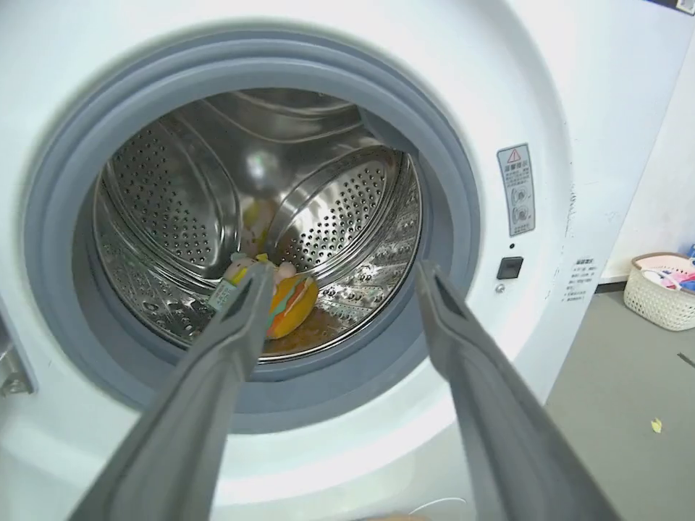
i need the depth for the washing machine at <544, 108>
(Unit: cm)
Looks like 25 centimetres.

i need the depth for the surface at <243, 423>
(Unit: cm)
Looks like 34 centimetres.

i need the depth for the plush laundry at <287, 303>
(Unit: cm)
Looks like 58 centimetres.

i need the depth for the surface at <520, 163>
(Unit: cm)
Looks like 28 centimetres.

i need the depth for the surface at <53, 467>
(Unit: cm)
Looks like 29 centimetres.

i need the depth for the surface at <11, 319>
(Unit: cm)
Looks like 24 centimetres.

